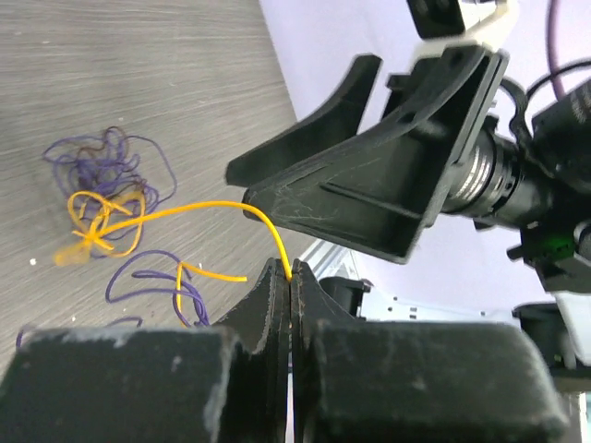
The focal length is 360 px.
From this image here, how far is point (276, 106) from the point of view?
2.129 ft

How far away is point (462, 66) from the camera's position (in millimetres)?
149

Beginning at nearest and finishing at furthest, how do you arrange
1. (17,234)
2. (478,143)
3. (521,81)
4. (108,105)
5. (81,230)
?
(478,143)
(17,234)
(81,230)
(108,105)
(521,81)

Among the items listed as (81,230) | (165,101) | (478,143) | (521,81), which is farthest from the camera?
(521,81)

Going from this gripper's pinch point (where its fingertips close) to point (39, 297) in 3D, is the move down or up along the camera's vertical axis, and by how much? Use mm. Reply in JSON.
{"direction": "down", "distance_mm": 45}

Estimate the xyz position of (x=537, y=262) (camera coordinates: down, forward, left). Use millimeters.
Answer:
(26, 242, -163)

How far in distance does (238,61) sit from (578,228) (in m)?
0.513

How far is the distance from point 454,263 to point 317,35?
20.21 inches

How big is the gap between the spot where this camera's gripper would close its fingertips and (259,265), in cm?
41.0

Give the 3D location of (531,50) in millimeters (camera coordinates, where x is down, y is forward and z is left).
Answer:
(-256, 529, -347)

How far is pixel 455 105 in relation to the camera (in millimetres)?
157

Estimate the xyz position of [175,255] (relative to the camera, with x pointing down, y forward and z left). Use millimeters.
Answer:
(38, 429, 143)

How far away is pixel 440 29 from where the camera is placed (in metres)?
0.198

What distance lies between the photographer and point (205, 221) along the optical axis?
0.475 m

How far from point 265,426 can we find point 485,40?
0.198 meters

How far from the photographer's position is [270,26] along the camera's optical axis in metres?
0.665

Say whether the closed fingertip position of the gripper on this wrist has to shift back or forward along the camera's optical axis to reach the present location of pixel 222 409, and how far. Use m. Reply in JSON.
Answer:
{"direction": "back", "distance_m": 0.116}

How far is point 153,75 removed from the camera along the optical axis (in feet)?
1.425

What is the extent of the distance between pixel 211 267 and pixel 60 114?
236 mm

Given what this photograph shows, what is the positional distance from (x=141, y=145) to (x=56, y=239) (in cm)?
14.0

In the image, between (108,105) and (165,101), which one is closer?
(108,105)

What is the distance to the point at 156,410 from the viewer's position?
0.030 m

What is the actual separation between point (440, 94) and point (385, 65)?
1.760ft

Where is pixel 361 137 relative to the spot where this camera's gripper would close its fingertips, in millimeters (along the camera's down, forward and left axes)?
(-56, 10, -32)

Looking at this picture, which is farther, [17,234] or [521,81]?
[521,81]

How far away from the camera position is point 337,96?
227 mm

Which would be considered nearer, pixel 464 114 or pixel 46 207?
pixel 464 114
